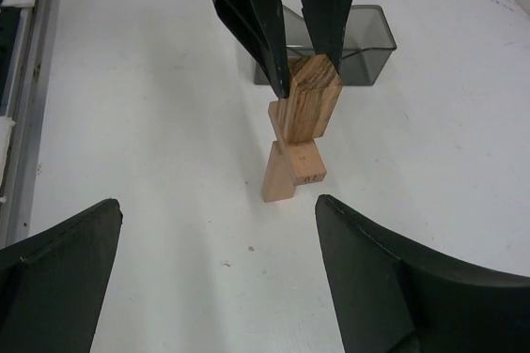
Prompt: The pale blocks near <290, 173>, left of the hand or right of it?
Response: right

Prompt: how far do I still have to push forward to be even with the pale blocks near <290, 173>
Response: 9.1 centimeters

